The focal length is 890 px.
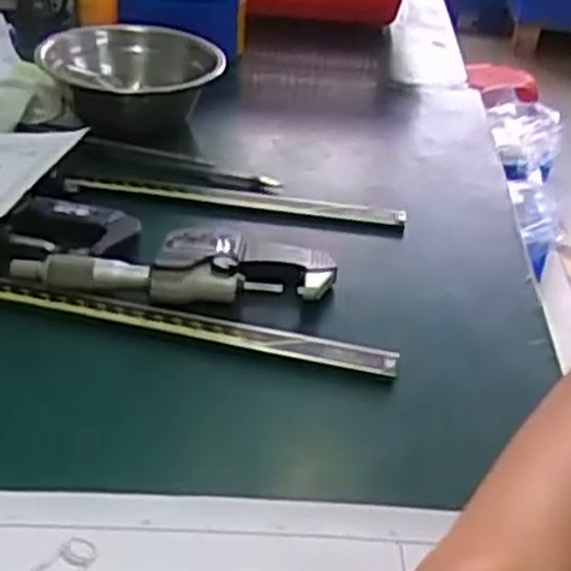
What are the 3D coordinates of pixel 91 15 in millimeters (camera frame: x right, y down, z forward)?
(-154, -215, 695)

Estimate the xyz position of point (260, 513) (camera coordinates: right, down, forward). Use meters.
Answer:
(-0.009, 0.085, 0.335)

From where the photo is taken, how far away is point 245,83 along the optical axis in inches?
28.26

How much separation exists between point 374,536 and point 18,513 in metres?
0.13

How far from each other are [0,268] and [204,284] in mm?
104

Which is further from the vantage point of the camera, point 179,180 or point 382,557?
point 179,180

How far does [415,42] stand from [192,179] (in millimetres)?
361

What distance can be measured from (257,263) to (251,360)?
6.9cm

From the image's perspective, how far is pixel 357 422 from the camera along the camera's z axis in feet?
1.27

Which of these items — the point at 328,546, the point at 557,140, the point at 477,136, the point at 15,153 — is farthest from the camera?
the point at 557,140

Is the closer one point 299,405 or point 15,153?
point 299,405

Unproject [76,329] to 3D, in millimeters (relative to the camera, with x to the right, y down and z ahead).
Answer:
(-100, 21, 427)

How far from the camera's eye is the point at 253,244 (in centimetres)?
47.8

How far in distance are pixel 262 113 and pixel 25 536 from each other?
42.7cm

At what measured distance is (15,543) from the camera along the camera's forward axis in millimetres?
321

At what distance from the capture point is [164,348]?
415 mm

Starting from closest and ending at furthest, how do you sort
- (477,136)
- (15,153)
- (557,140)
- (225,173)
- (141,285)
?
(141,285) < (15,153) < (225,173) < (477,136) < (557,140)

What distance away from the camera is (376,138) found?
25.40 inches

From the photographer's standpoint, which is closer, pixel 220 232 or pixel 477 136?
pixel 220 232

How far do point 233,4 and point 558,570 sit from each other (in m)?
0.56

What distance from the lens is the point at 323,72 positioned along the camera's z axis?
75.1 centimetres

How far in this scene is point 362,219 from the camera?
20.88 inches

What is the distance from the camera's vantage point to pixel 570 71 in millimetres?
2527
